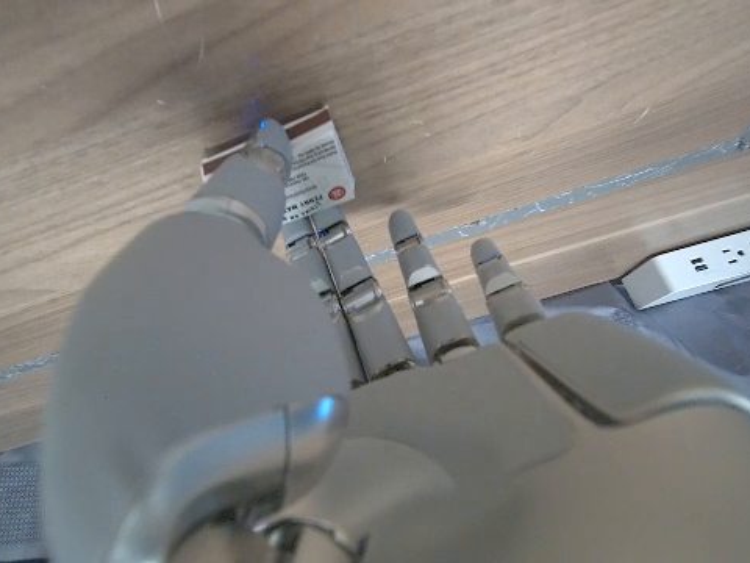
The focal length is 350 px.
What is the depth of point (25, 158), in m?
0.124
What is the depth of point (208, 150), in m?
0.139
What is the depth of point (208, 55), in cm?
10.8
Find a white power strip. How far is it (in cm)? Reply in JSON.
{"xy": [717, 261], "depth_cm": 39.2}
